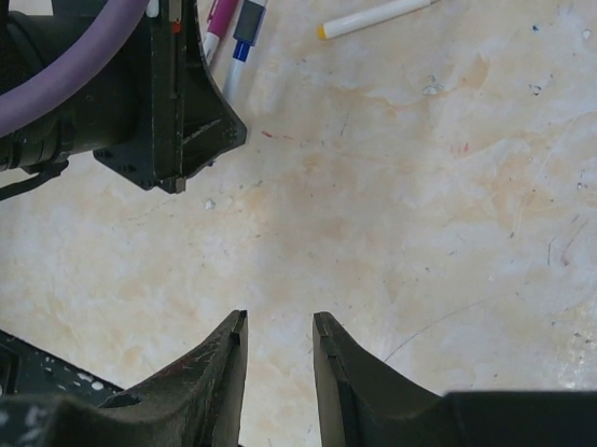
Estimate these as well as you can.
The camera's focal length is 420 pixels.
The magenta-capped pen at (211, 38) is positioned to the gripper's left.
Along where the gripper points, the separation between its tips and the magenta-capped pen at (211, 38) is 24.5 cm.
